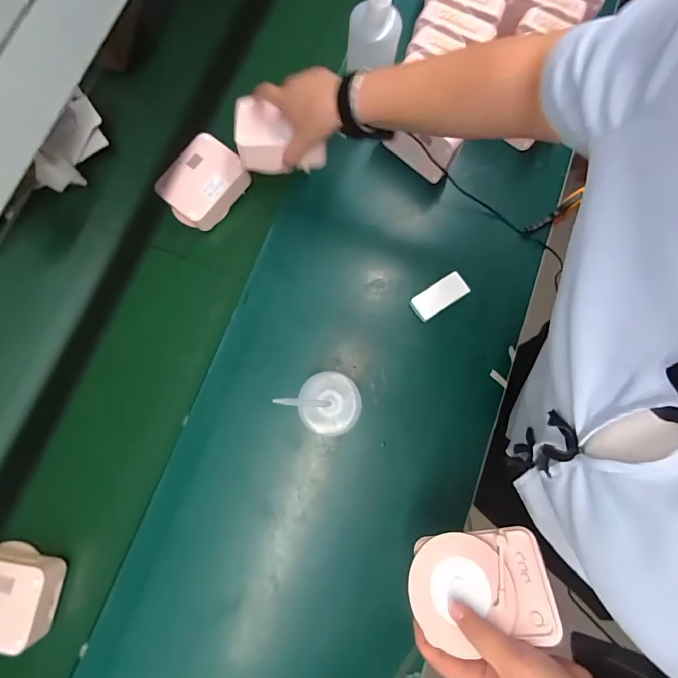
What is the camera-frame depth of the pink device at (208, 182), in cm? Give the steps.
Edge pixels: (234, 152), (176, 218)
True size across the view: about 14.5 cm
Apparent size = sqrt((234 - 176)^2 + (218 - 152)^2) = 88 px
Focal length: about 380 px
Distance from the camera = focal length * true size / apparent size = 380 * 14.5 / 88 = 62.6 cm
